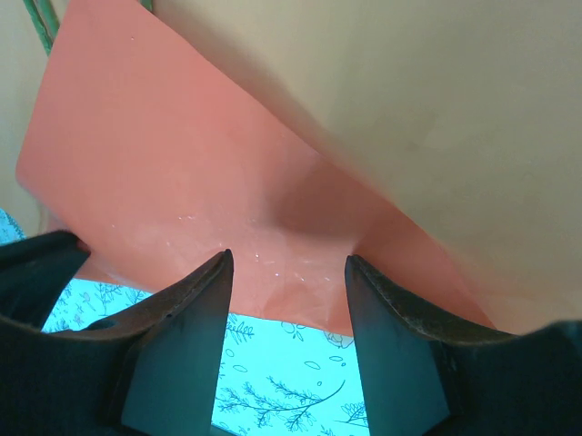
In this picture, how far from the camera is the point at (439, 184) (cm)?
12.2 centimeters
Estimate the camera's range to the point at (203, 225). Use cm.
18.2 centimeters
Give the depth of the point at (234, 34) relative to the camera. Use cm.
14.4 centimeters
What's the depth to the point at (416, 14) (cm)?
10.9 centimeters
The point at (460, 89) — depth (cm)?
11.0 centimeters
